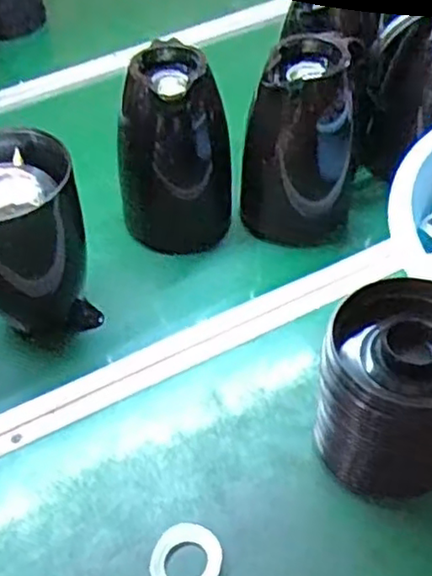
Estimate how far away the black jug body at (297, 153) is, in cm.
73.5
